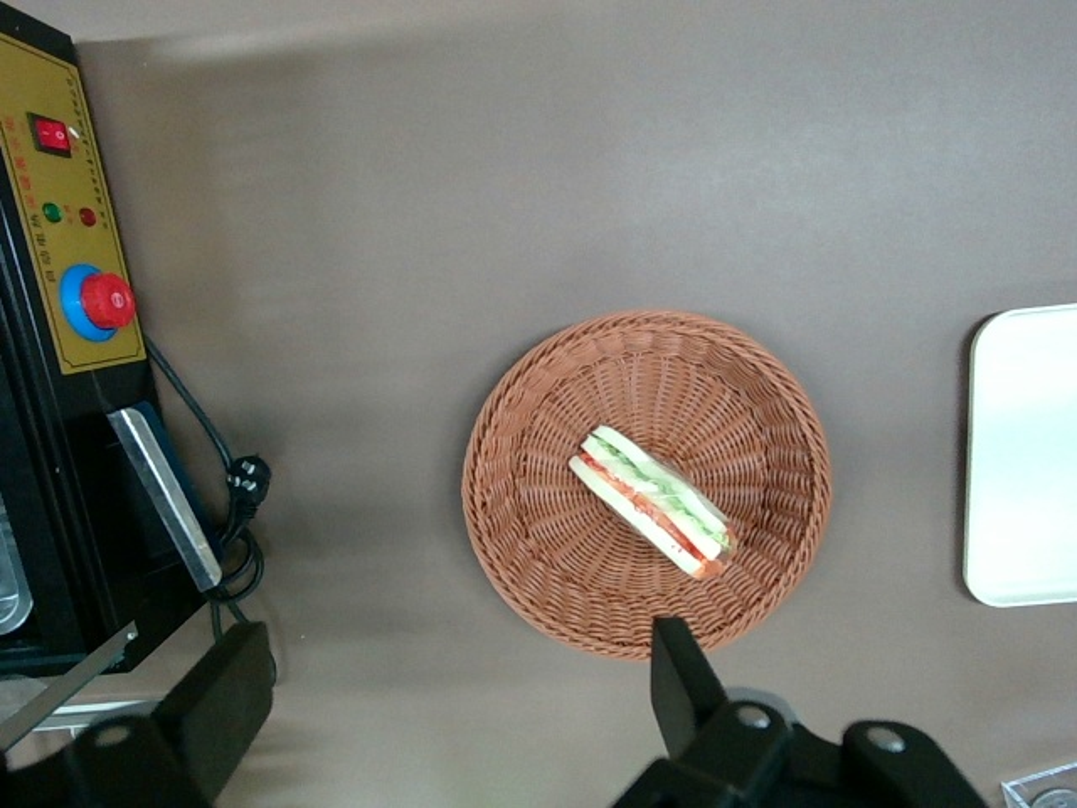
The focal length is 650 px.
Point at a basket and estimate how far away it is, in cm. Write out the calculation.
Location: (539, 507)
Endpoints: (465, 513), (827, 454)
Size in the image = √((827 − 465)² + (513 − 454)²) = 367 px
Real size ≈ 29.1 cm
Depth = focal length × real size / size in the image = 650 × 29.1 / 367 = 51.5 cm
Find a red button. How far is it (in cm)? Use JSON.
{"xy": [106, 303], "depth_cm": 50.2}
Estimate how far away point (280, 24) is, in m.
0.511
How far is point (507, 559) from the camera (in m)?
0.551
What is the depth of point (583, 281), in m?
0.542
